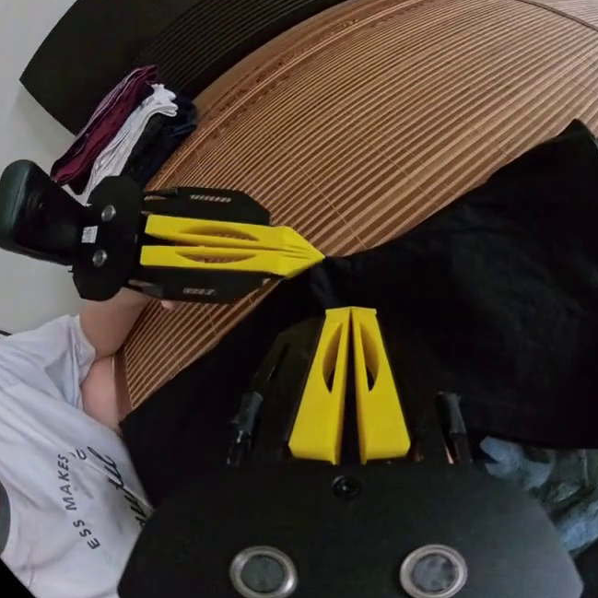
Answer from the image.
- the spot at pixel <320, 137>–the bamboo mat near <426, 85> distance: 7.5 inches
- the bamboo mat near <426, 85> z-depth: 10.9 inches
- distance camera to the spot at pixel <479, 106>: 8.9 inches
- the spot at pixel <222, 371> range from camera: 12.2 inches
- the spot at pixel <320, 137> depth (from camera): 13.7 inches
